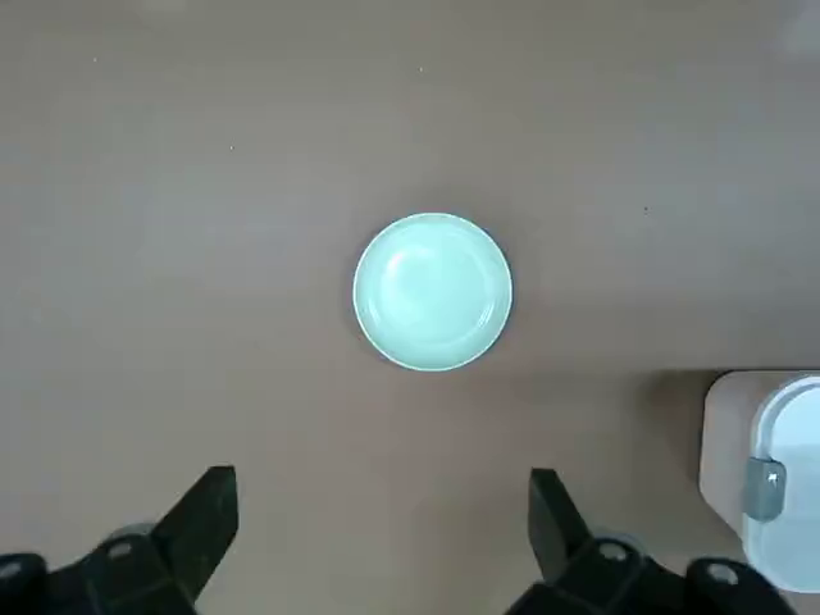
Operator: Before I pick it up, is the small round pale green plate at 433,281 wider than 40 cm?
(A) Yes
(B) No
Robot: (B)
